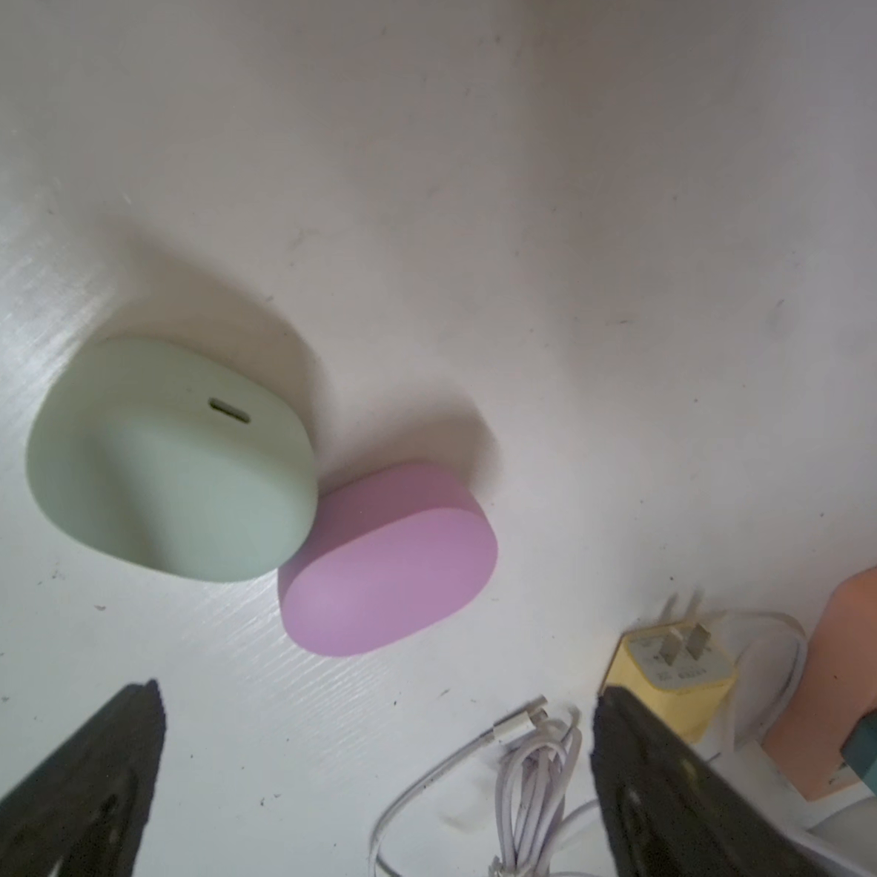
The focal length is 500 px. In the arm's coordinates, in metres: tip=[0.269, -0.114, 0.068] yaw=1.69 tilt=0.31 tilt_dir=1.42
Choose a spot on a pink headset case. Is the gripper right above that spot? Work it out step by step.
Pink headset case: pixel (396, 560)
Spot straight below the gripper: (337, 576)
Offset right in the picture ≈ 0.015 m
Offset up in the picture ≈ 0.001 m
Picture right, in the arm's axes = (cos(yaw), sin(yaw)) = (cos(1.69), sin(1.69)) = (-0.119, 0.993)
Picture up, in the arm's axes = (-sin(yaw), cos(yaw)) = (-0.993, -0.119)
Move = offset right × picture right + offset up × picture up = 0.015 × (-0.119, 0.993) + 0.001 × (-0.993, -0.119) = (-0.003, 0.015) m
New position = tip + move = (0.269, -0.114) + (-0.003, 0.015) = (0.266, -0.099) m
Distance to move = √((-0.003)² + 0.015²) = 0.015 m
Lined up (within 0.02 m)? 0.015 < 0.02, so yes
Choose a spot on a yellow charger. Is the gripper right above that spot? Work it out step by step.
Yellow charger: pixel (672, 668)
Spot straight below the gripper: (337, 576)
Offset right in the picture ≈ 0.134 m
Offset up in the picture ≈ -0.089 m
Picture right, in the arm's axes = (cos(yaw), sin(yaw)) = (cos(1.69), sin(1.69)) = (-0.119, 0.993)
Picture up, in the arm's axes = (-sin(yaw), cos(yaw)) = (-0.993, -0.119)
Move = offset right × picture right + offset up × picture up = 0.134 × (-0.119, 0.993) + (-0.089) × (-0.993, -0.119) = (0.072, 0.144) m
New position = tip + move = (0.269, -0.114) + (0.072, 0.144) = (0.341, 0.030) m
Distance to move = √(0.072² + 0.144²) = 0.161 m
Lined up (within 0.02 m)? 0.161 ≥ 0.02, so no
